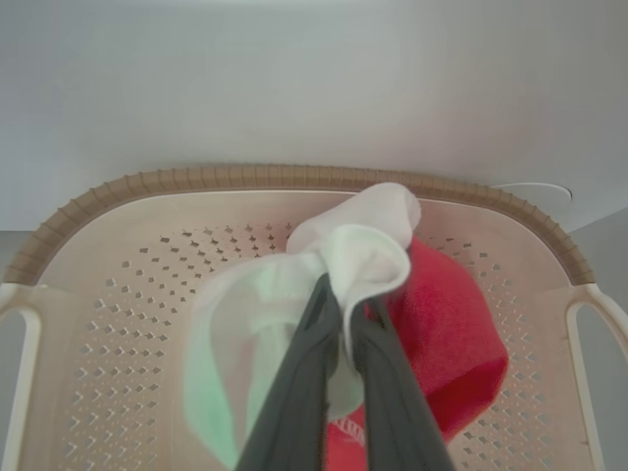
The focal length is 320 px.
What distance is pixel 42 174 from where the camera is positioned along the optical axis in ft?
0.80

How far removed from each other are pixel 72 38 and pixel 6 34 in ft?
0.09

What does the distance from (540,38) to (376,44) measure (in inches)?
2.87

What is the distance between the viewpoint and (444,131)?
197 mm

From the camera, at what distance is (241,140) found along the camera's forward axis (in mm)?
208

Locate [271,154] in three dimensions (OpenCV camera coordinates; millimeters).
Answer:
(-28, -55, 222)

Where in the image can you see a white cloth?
(358, 248)

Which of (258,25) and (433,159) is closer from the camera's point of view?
(258,25)

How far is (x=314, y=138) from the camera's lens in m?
0.20

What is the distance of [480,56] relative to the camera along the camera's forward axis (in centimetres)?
14.3

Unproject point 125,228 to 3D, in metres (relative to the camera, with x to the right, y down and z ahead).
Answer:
(-0.142, -0.005, 0.253)

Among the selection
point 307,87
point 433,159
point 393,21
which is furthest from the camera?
point 433,159

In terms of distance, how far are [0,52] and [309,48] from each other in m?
0.14

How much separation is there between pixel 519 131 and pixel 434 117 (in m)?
0.06

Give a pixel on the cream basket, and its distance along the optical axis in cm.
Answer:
(318, 178), 23.9 cm

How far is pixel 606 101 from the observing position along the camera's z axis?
0.543ft

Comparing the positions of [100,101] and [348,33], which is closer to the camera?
[348,33]

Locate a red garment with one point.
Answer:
(456,347)

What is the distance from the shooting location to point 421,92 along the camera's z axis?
0.542 feet

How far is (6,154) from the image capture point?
0.711 ft
